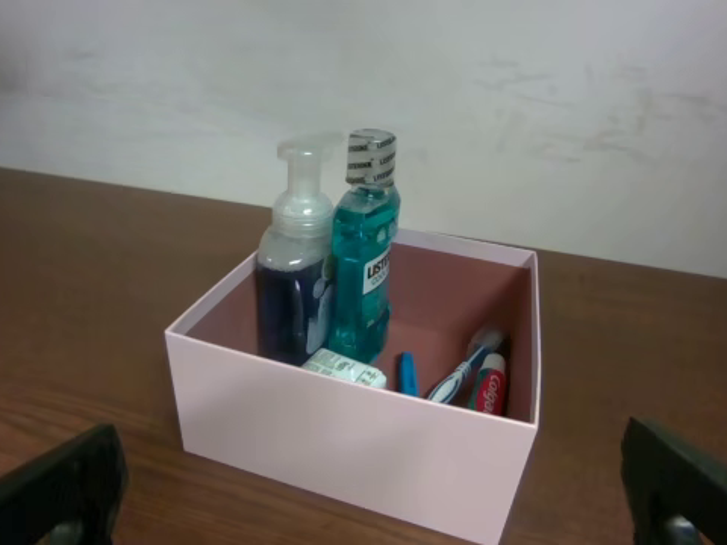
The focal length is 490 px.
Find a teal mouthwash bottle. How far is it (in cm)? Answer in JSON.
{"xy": [367, 212], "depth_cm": 31.4}
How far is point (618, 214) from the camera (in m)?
0.57
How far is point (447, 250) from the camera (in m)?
0.40
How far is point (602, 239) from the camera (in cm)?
58.7
